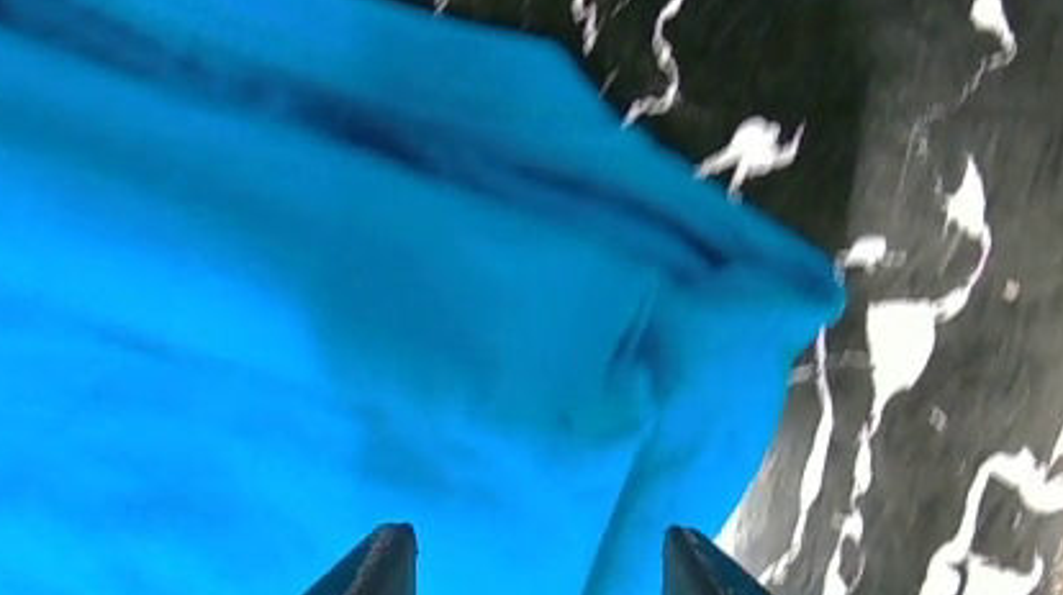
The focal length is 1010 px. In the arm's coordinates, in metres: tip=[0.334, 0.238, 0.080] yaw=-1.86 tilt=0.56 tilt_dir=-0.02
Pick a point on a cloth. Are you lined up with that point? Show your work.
Cloth: at (157, 262)
Spot straight below the gripper: (575, 449)
Offset right in the image ≈ -0.075 m
Offset up in the image ≈ 0.035 m
Image right, in the arm's axes = (cos(yaw), sin(yaw)) = (cos(-1.86), sin(-1.86)) = (-0.285, -0.958)
Image up, in the arm's axes = (-sin(yaw), cos(yaw)) = (0.958, -0.285)
Move = offset right × image right + offset up × image up = -0.075 × (-0.285, -0.958) + 0.035 × (0.958, -0.285) = (0.055, 0.062) m
Goal = tip + move = (0.334, 0.238) + (0.055, 0.062) = (0.389, 0.300) m
Length of the move = √(0.055² + 0.062²) = 0.083 m
Lined up (within 0.02 m)? 0.083 ≥ 0.02, so no
